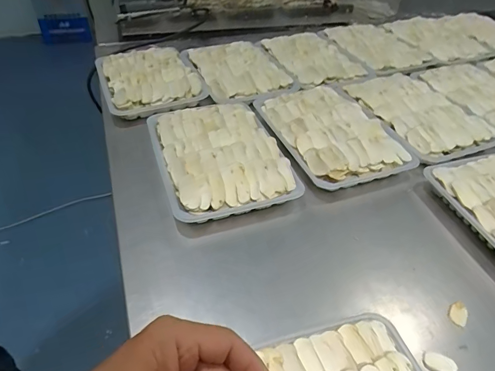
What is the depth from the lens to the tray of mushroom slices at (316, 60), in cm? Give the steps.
Opposite edges: (261, 41), (370, 76)
True size across the line of sight: about 23.8 cm
Size in the image = sqrt((370 - 261)^2 + (76 - 41)^2) = 114 px
Focal length: about 360 px
Depth = focal length * true size / size in the image = 360 * 23.8 / 114 = 75.2 cm
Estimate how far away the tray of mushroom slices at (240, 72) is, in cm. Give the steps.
Opposite edges: (182, 53), (298, 88)
True size across the line of sight: about 23.6 cm
Size in the image = sqrt((298 - 182)^2 + (88 - 53)^2) = 121 px
Depth = focal length * true size / size in the image = 360 * 23.6 / 121 = 70.2 cm
